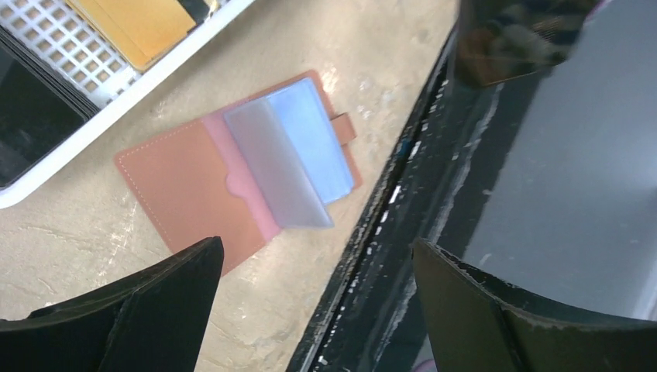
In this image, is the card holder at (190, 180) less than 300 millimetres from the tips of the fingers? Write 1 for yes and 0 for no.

1

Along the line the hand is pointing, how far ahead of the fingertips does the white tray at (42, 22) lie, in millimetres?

120 millimetres

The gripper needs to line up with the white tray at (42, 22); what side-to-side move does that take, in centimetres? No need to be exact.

left 16 centimetres

